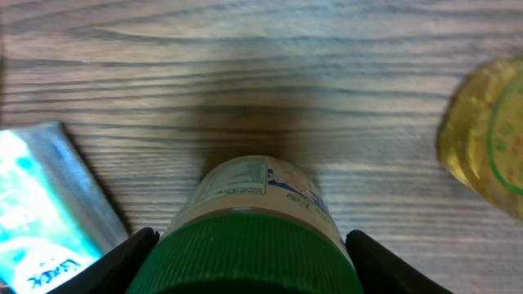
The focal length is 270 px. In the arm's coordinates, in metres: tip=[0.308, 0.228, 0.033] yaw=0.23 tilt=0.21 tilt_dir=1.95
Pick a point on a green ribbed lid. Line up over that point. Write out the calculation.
Green ribbed lid: at (237, 252)
Going straight down, the gripper lands at: (262, 196)
Error right in the image ≈ -0.003 m
Error up in the image ≈ 0.020 m, ignoring height (the point only appears below the landing spot because of the viewpoint)
Image right, in the arm's axes = (cos(yaw), sin(yaw)) = (cos(0.23), sin(0.23)) = (0.974, 0.228)
Image up, in the arm's axes = (-sin(yaw), cos(yaw)) = (-0.228, 0.974)
Move = error right × image right + error up × image up = -0.003 × (0.974, 0.228) + 0.020 × (-0.228, 0.974) = (-0.007, 0.019) m
Target = tip + move = (0.308, 0.228) + (-0.007, 0.019) = (0.301, 0.247) m
Length of the move = √((-0.007)² + 0.019²) = 0.02025 m
Lined up already (within 0.02 m)? 0.02025 ≥ 0.02, so no
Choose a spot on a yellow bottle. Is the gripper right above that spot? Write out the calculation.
Yellow bottle: at (480, 146)
Going straight down, the gripper lands at: (262, 196)
Error right in the image ≈ 0.084 m
Error up in the image ≈ 0.033 m
Image right, in the arm's axes = (cos(yaw), sin(yaw)) = (cos(0.23), sin(0.23)) = (0.974, 0.228)
Image up, in the arm's axes = (-sin(yaw), cos(yaw)) = (-0.228, 0.974)
Move = error right × image right + error up × image up = 0.084 × (0.974, 0.228) + 0.033 × (-0.228, 0.974) = (0.074, 0.051) m
Target = tip + move = (0.308, 0.228) + (0.074, 0.051) = (0.382, 0.279) m
Length of the move = √(0.074² + 0.051²) = 0.090 m
Lined up (within 0.02 m)? 0.090 ≥ 0.02, so no
